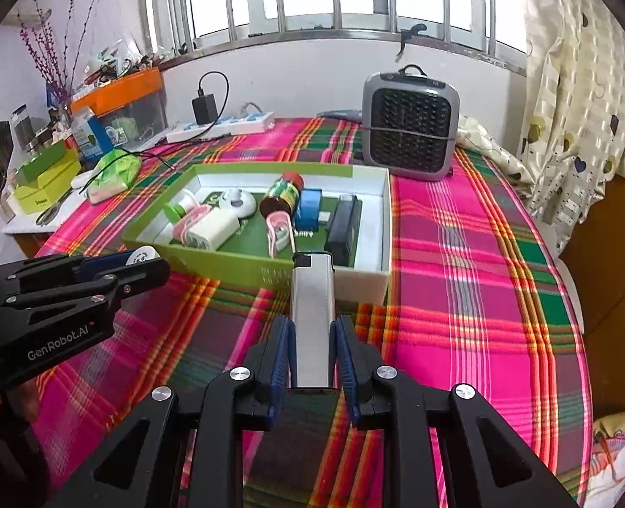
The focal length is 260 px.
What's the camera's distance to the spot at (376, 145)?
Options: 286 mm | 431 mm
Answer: 286 mm
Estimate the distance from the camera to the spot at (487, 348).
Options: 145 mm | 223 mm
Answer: 145 mm
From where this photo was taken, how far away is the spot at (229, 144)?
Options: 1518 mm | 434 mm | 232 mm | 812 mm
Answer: 434 mm
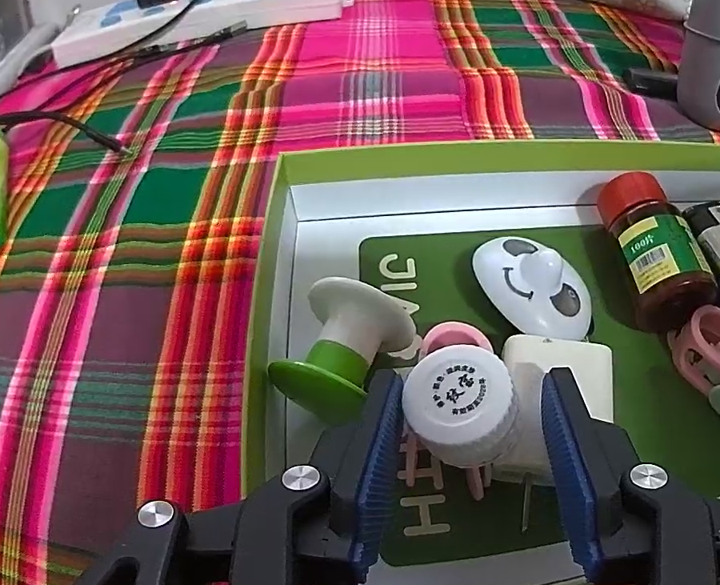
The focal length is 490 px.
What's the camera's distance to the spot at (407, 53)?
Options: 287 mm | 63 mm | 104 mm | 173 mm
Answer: 287 mm
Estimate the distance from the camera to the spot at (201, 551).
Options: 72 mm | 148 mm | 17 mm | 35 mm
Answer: 72 mm
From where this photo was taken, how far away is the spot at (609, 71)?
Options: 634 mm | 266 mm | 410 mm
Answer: 266 mm
